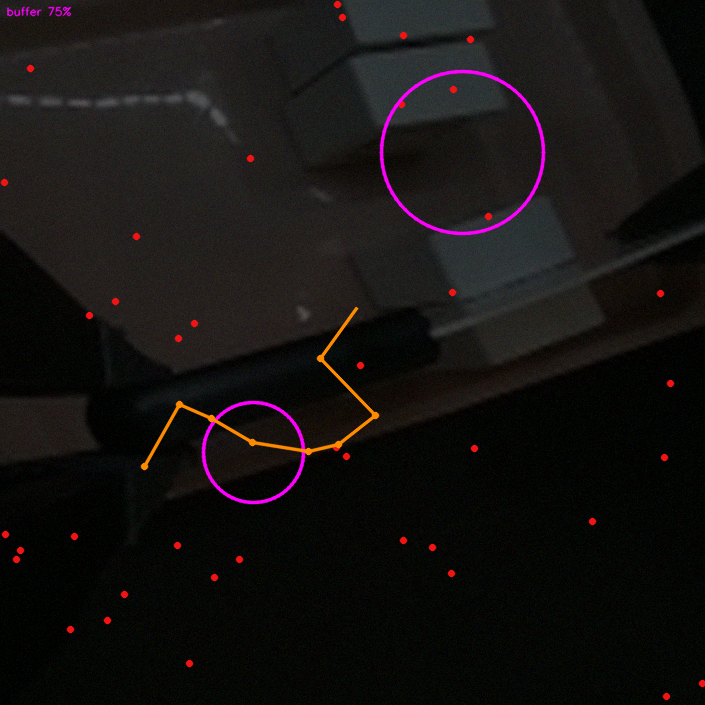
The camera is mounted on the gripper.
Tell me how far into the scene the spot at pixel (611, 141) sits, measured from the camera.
It's 11.7 in away.

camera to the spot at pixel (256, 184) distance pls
The depth is 9.7 in.

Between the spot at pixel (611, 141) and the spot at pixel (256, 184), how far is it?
approx 4.4 in

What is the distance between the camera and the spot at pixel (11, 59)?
Its depth is about 8.8 in.

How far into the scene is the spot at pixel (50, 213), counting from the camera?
It's 8.8 in away.

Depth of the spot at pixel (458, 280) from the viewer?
The depth is 8.8 in.

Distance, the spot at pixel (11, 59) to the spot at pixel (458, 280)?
Roughly 4.7 in.

